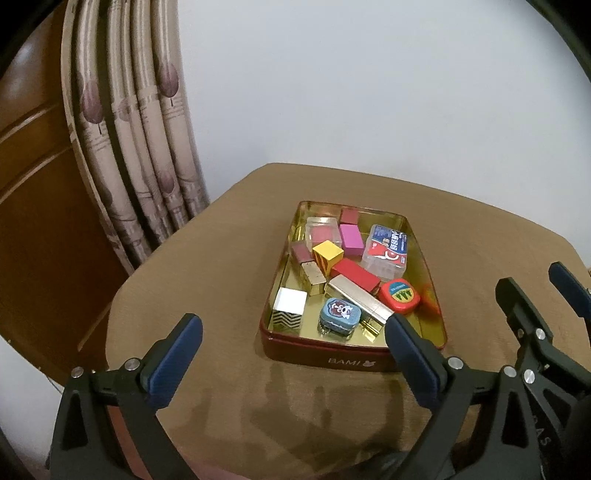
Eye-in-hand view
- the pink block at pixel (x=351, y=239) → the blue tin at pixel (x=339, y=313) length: 14.6 cm.
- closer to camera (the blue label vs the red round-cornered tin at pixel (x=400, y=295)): The red round-cornered tin.
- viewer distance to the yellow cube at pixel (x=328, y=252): 28.6 cm.
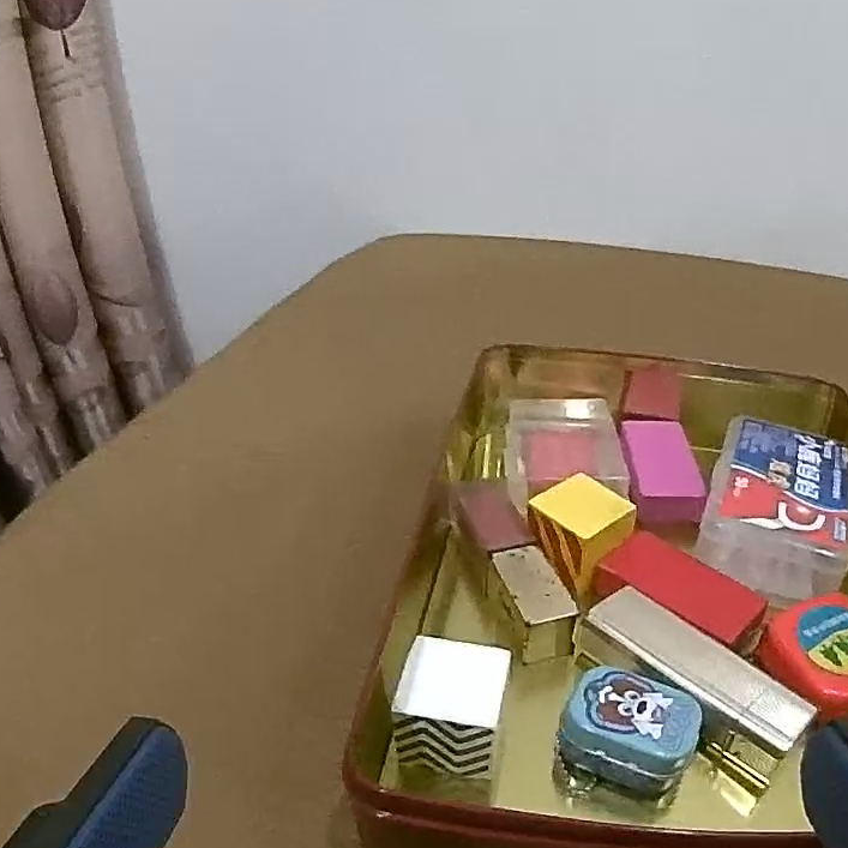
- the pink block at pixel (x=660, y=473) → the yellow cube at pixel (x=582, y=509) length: 6.3 cm.
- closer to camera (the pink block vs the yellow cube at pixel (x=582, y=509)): The yellow cube.
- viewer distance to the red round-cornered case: 22.2 cm.
